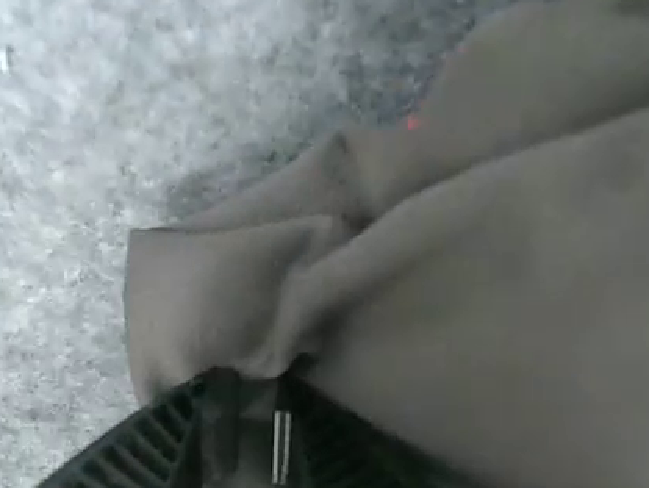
The scene depth at the grey-brown shirt at pixel [523, 291] is four inches.
The scene depth at the surface at [97, 179] is five inches.
The scene depth at the surface at [83, 93] is five inches.
The scene depth at the surface at [297, 421] is five inches.
